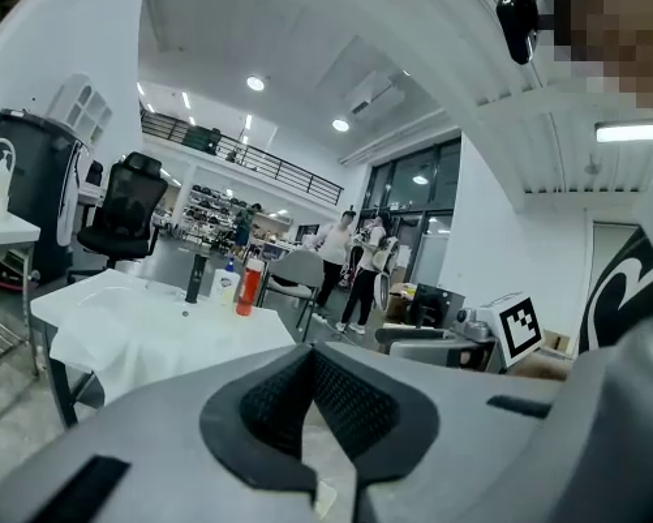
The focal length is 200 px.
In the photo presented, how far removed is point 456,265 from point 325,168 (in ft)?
19.025

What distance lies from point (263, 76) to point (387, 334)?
23.368 feet

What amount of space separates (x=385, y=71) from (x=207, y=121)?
18.715 ft

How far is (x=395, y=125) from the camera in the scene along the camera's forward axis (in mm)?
5018

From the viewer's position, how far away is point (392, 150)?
5.387m

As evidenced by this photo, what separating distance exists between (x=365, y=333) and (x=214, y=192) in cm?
602.1

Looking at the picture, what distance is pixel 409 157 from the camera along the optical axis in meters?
5.302

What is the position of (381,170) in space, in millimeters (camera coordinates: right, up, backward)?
(1942, 3135, -6322)

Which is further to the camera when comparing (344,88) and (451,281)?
(344,88)

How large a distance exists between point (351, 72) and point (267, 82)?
2.623 metres

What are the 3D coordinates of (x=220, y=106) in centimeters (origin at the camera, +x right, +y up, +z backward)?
(-340.9, 509.9, -479.1)

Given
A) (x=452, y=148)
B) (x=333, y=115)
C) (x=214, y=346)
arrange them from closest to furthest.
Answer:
(x=214, y=346) < (x=452, y=148) < (x=333, y=115)

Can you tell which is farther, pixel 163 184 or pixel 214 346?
pixel 163 184

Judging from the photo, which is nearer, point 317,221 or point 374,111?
point 374,111

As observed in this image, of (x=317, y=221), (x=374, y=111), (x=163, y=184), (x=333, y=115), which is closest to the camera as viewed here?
(x=163, y=184)

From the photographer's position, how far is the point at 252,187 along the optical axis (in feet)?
19.571

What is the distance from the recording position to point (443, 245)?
3896 millimetres

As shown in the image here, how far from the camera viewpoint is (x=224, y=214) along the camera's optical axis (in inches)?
225.38

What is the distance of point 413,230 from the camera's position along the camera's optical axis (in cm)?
465.7

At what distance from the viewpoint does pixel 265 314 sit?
77.0 cm

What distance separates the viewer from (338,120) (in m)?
5.212

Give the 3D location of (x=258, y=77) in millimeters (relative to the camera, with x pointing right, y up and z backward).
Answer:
(-1943, 5523, -4259)

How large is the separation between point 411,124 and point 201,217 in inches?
263.85
